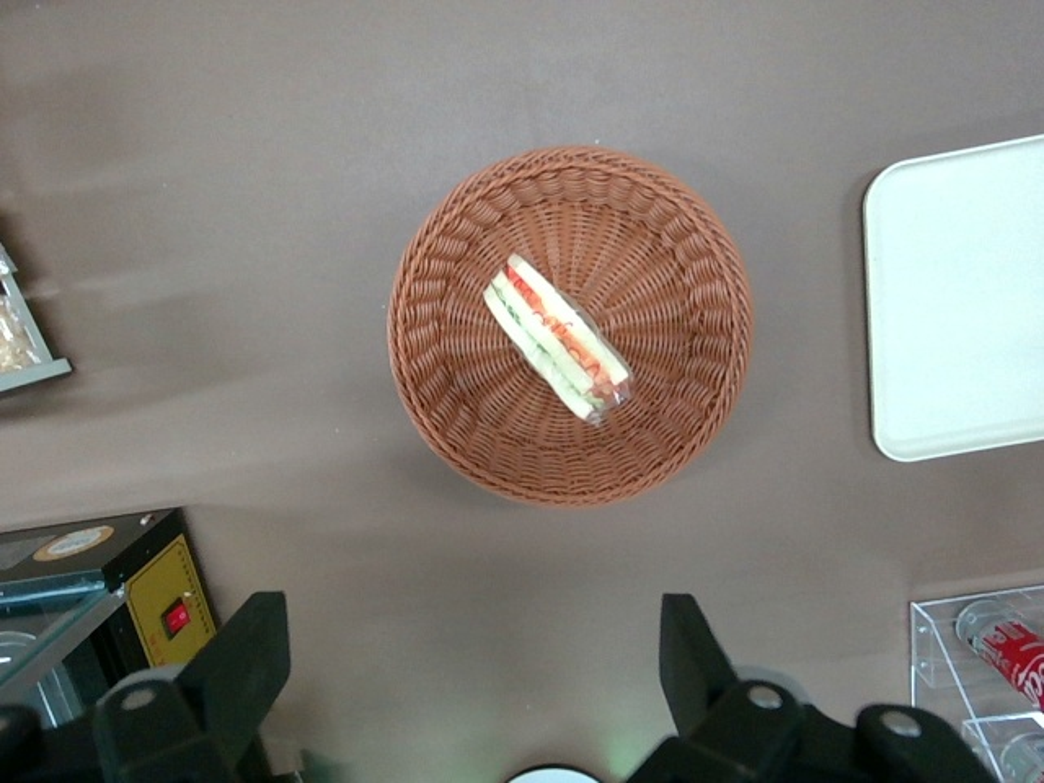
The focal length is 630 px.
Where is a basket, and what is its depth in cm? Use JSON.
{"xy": [436, 376], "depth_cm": 55.1}
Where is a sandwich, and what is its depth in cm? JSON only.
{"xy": [553, 336], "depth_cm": 47.4}
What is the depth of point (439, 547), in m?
0.622
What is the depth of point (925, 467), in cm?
59.3
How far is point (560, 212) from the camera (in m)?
0.526
